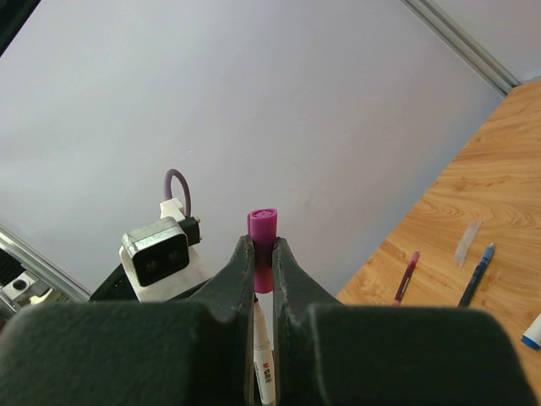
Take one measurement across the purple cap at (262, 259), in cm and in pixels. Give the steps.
Physical size ≈ 3.6 cm
Edges: (262, 209), (262, 293)
Size in pixels = 293 - 209 = 84 px
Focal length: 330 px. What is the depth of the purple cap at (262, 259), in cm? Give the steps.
Depth = focal length * physical size / size in pixels = 330 * 3.6 / 84 = 14.1 cm
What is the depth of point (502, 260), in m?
0.425
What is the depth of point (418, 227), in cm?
65.5
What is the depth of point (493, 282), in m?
0.412
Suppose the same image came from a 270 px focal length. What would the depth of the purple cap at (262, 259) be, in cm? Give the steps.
Depth = focal length * physical size / size in pixels = 270 * 3.6 / 84 = 11.6 cm
